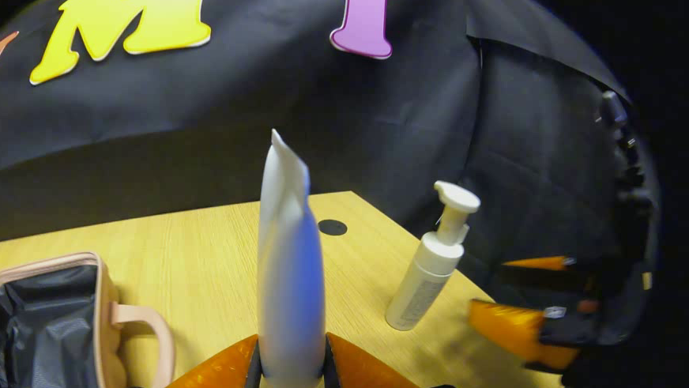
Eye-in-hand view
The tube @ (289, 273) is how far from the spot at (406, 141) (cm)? 55.7
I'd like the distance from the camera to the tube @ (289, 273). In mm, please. 81
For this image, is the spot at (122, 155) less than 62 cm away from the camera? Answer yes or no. Yes
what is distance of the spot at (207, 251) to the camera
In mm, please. 312
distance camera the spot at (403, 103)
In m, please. 0.532
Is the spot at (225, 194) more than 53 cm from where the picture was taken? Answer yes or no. No
